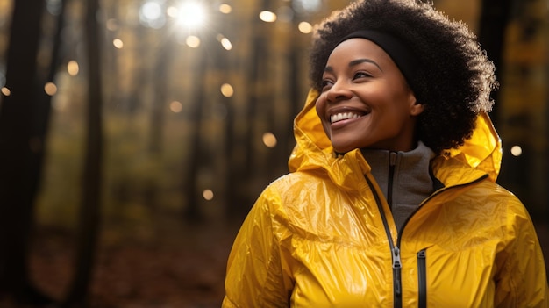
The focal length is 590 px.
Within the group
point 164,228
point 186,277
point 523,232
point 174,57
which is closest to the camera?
point 523,232

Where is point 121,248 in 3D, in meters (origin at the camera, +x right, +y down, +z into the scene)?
(-3.60, 2.23, 13.79)

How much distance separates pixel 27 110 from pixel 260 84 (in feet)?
37.6

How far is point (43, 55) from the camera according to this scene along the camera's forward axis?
12.4 meters

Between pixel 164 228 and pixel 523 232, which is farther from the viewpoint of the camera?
pixel 164 228

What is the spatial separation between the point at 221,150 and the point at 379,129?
23642 millimetres

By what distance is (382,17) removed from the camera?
2.36 m

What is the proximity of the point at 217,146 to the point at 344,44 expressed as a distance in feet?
80.8

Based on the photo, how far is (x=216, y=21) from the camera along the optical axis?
47.8 feet

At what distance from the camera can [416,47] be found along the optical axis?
2352 millimetres

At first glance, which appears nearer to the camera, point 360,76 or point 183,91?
point 360,76

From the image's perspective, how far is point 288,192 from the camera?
2.24m

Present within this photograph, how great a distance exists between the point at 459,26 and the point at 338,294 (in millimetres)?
1296

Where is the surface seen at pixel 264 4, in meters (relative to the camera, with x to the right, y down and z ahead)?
(-0.28, -4.17, 16.41)

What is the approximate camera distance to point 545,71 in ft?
52.9

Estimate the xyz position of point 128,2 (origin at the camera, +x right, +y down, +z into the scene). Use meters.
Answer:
(-4.47, -4.64, 17.94)

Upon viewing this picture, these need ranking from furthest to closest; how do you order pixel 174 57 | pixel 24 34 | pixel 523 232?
1. pixel 174 57
2. pixel 24 34
3. pixel 523 232

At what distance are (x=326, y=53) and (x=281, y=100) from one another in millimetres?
21607

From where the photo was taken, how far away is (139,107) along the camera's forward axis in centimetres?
2353

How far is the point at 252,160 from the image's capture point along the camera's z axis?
20.8 metres

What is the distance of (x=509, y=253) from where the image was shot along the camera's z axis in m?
2.15

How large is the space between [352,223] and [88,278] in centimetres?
597

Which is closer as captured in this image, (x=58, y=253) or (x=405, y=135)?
(x=405, y=135)
